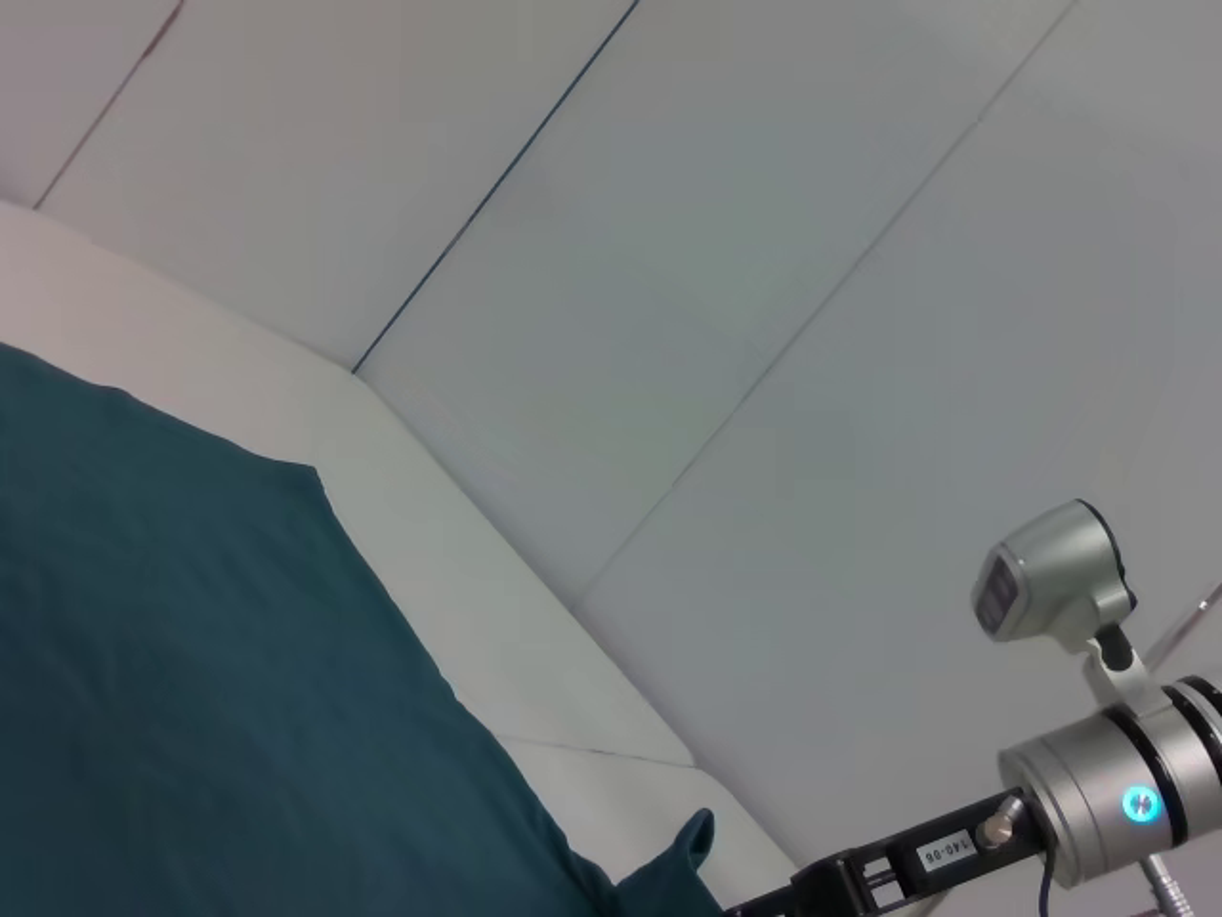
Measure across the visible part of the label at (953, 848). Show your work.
Real size ≈ 2.4 cm
Edge pixels: (920, 861), (972, 841)
Size in the image = sqrt((972 - 920)^2 + (861 - 841)^2) = 56 px
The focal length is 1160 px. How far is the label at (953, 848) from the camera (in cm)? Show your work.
Depth = focal length * real size / size in the image = 1160 * 2.4 / 56 = 49.7 cm
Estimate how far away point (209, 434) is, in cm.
75.5
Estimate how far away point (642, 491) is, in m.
1.02
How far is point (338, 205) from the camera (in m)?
1.07
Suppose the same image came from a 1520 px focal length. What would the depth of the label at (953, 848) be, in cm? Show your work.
Depth = focal length * real size / size in the image = 1520 * 2.4 / 56 = 65.1 cm
